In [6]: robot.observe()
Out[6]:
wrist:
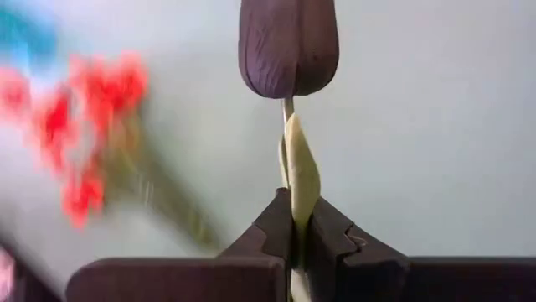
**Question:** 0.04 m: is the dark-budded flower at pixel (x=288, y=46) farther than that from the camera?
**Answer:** Yep

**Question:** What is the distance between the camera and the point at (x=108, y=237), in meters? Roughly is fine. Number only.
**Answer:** 0.25

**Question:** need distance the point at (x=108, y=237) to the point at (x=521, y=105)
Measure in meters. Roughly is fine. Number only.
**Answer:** 0.37

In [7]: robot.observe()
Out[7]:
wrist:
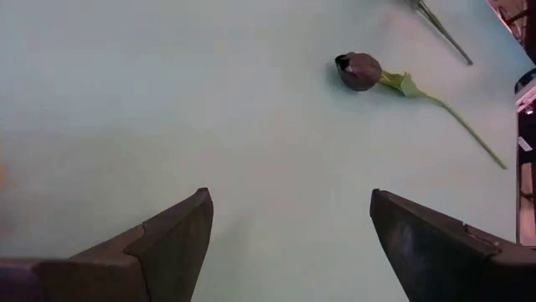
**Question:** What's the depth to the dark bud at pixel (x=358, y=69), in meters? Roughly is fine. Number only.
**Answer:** 0.25

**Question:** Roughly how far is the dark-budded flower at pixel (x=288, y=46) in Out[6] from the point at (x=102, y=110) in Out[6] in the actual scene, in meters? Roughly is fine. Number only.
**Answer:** 0.21

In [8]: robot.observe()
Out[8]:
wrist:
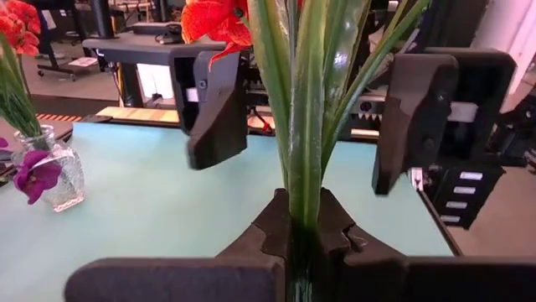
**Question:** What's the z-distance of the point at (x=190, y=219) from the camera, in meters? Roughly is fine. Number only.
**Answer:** 0.42

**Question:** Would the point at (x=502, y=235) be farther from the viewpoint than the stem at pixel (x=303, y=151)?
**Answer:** Yep

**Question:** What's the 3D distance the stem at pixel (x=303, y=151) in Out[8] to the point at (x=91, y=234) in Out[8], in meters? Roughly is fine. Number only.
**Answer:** 0.42

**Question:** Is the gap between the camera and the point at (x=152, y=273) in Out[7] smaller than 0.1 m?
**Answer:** Yep

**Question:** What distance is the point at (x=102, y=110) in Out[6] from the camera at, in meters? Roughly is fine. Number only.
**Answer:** 0.23

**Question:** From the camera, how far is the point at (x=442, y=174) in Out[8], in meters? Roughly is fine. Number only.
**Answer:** 0.62

